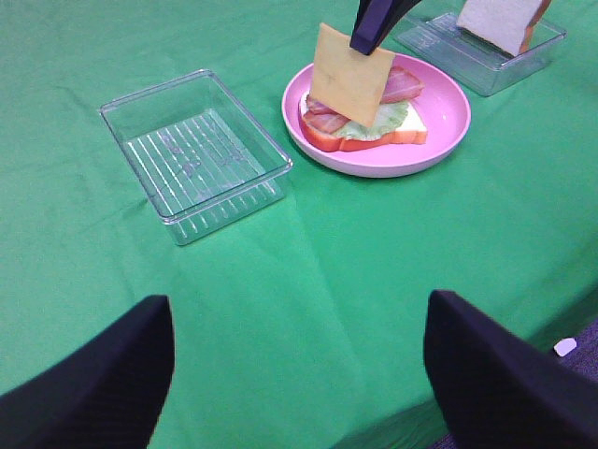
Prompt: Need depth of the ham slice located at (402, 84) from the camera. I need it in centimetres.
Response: 53.3 centimeters.

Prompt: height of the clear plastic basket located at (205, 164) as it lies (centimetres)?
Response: 5.0 centimeters.

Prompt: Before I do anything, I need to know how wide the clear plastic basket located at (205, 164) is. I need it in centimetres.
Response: 13.9 centimeters.

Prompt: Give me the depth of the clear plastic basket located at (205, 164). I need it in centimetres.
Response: 50.6 centimeters.

